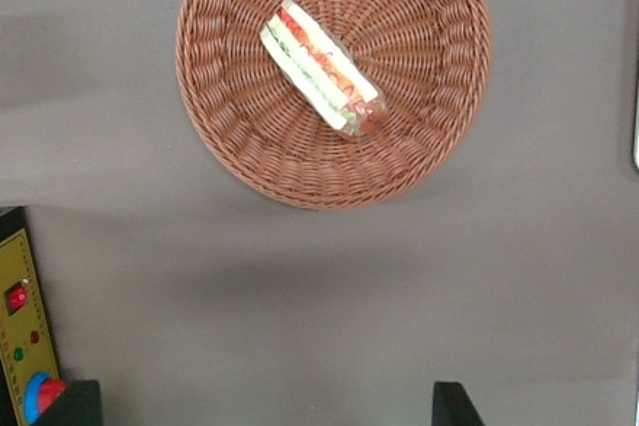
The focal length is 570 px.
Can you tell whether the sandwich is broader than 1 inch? yes
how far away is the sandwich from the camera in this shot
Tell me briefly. Close to 19 inches.
